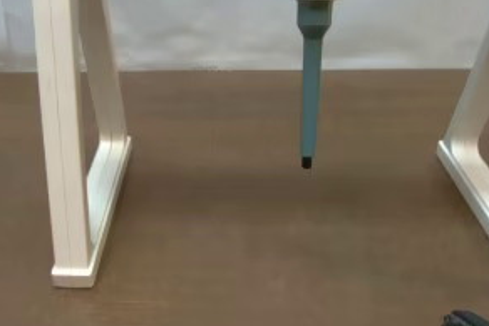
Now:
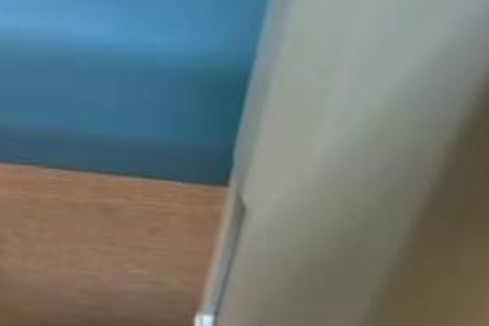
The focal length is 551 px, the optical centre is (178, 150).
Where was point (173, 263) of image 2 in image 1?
[285, 153]
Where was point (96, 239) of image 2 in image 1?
[234, 146]
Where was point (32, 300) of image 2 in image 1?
[200, 170]
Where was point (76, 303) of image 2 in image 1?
[227, 170]
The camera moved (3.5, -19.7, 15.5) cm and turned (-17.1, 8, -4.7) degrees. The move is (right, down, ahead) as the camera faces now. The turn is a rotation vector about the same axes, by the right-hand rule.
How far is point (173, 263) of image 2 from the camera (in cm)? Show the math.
Match in image 1: (285, 153)
Lens distortion: small
Without the rotation = (285, 153) rotated by (17.1, -8, 4.7) degrees = (215, -9)
Shift in y = -9 - 263 = -272 px
Pixels from centre = -9 - 150 = -159 px
Depth = (focal length × move down - pixels from centre × move ahead) / shift = (551 × (-19.7) - (-159) × 15.5) / (-272) = (-10854.7 - (-2464.5)) / (-272) = -8390.2 / (-272) = 30.8 cm
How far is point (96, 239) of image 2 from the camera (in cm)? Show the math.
Match in image 1: (234, 146)
Lens distortion: small
Without the rotation = (234, 146) rotated by (17.1, -8, 4.7) degrees = (164, -22)
Shift in y = -22 - 239 = -261 px
Pixels from centre = -22 - 150 = -172 px
Depth = (focal length × move down - pixels from centre × move ahead) / shift = (551 × (-19.7) - (-172) × 15.5) / (-261) = (-10854.7 - (-2666)) / (-261) = -8188.7 / (-261) = 31.4 cm
